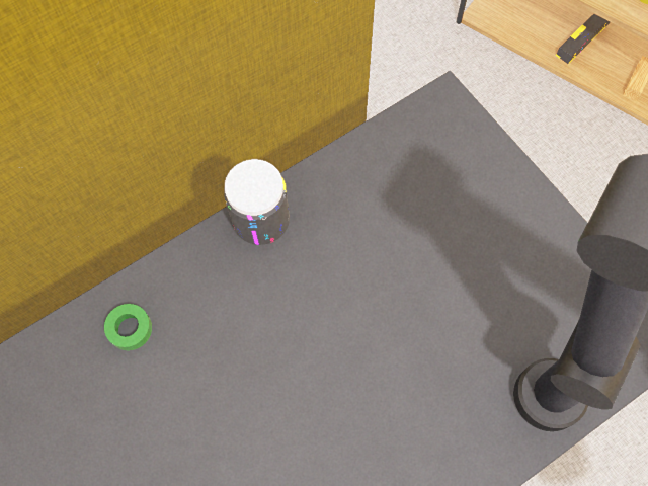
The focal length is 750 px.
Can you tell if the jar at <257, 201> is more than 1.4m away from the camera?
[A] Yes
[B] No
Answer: B
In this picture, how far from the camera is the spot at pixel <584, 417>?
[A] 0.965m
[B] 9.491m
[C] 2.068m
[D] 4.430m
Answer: A
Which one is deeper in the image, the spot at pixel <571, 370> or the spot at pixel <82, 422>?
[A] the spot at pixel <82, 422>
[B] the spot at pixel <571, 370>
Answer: A
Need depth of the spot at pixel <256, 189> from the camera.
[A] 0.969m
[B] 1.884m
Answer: A
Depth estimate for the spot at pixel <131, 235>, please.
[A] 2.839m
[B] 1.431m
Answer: B
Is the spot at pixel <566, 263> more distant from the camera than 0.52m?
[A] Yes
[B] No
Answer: A
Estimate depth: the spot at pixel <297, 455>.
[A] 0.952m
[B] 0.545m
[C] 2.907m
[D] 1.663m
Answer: A
